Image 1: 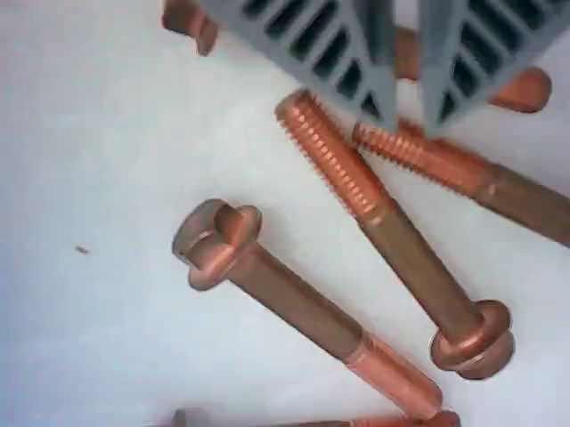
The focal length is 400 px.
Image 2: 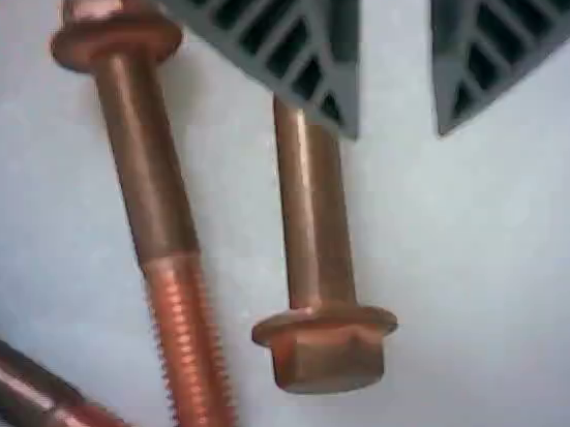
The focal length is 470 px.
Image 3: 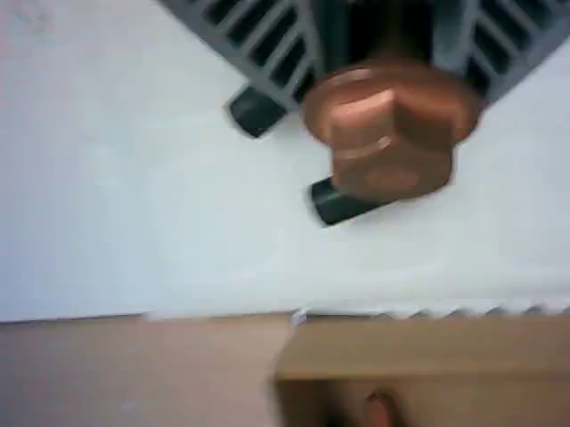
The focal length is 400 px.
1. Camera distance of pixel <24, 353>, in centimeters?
26.4 cm
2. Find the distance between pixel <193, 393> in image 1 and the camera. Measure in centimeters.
15.6 cm
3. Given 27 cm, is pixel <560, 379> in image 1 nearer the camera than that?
yes
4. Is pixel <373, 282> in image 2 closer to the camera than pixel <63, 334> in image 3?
yes
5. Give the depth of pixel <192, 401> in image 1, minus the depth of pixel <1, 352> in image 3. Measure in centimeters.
-10.7 cm
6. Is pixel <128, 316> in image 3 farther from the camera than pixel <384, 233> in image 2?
yes
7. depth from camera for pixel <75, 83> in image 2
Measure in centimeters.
15.5 cm
